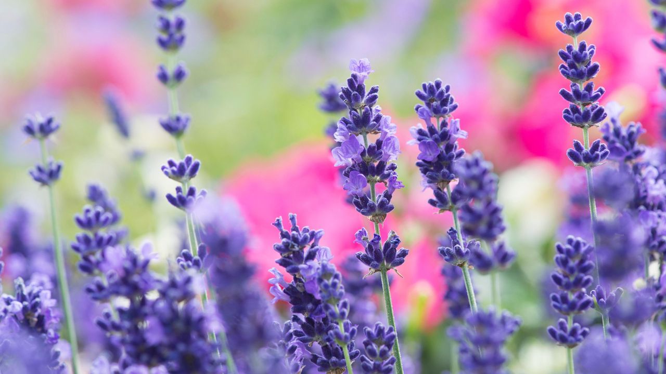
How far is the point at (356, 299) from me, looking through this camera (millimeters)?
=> Its depth is about 475 millimeters.
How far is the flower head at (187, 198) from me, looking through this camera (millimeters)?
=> Its depth is about 374 millimeters.
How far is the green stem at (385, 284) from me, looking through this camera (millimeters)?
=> Its depth is about 368 millimeters.
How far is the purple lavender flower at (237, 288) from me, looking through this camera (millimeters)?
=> Its depth is about 354 millimeters.
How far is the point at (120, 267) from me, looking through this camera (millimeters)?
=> Its depth is about 347 millimeters.
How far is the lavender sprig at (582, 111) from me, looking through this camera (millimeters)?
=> Its depth is about 383 millimeters.
